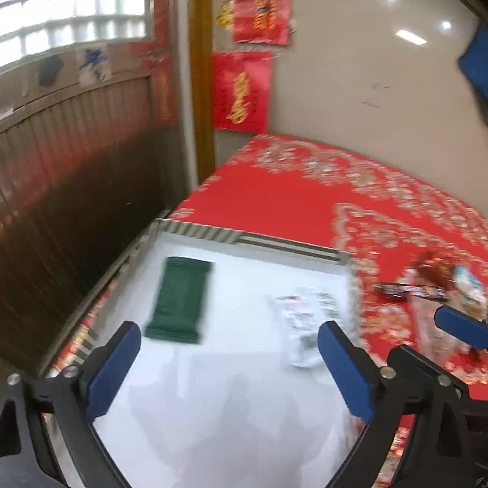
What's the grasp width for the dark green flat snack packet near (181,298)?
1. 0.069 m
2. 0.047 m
2
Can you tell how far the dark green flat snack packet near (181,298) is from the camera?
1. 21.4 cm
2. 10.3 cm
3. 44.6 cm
1
